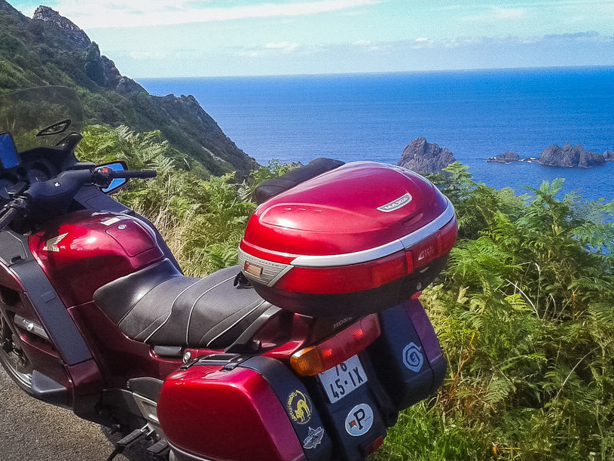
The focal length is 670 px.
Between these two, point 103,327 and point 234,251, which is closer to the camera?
point 103,327

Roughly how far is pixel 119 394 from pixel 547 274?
2.55 m

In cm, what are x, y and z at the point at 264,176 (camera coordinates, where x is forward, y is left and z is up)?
(633, 41, 51)

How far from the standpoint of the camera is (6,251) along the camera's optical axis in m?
3.26

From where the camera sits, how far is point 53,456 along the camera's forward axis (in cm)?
320

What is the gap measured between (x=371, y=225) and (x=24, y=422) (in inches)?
98.2

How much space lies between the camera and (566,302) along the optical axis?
3881 mm

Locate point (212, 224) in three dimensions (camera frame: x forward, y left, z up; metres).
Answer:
(6.02, 0.86, 0.05)

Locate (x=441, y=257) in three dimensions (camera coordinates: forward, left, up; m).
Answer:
(2.17, -0.42, -0.09)

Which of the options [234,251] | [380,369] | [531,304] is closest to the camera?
[380,369]

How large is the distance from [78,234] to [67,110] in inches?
36.9

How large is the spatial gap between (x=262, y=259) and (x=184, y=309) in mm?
597

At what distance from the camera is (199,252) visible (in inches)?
218

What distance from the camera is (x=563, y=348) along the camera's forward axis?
366 centimetres

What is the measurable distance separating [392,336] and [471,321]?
1330 mm

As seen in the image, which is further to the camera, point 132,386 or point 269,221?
point 132,386

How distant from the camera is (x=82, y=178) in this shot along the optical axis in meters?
3.25

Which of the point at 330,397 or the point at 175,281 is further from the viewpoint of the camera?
the point at 175,281

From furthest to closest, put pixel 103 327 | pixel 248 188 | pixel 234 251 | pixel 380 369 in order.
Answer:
pixel 248 188
pixel 234 251
pixel 103 327
pixel 380 369

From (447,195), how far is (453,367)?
179 cm

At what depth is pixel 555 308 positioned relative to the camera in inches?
154

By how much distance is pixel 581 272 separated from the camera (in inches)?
157

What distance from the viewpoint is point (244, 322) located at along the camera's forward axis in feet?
7.64
